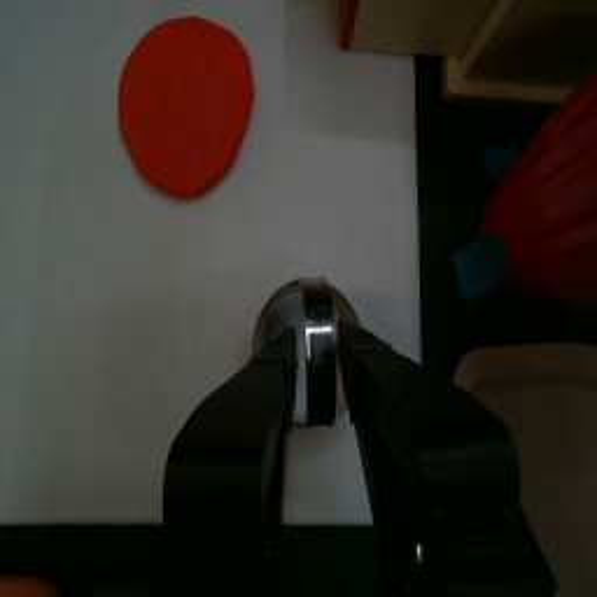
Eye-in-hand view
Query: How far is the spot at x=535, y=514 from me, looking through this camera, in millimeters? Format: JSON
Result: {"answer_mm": 201}
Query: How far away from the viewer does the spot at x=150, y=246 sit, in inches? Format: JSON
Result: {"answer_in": 8.0}
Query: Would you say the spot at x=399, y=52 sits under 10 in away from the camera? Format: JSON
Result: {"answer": true}
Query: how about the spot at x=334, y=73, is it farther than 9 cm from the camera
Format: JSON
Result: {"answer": true}
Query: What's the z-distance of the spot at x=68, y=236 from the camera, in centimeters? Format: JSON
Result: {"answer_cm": 20.1}
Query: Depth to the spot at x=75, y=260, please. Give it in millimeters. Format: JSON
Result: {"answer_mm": 200}
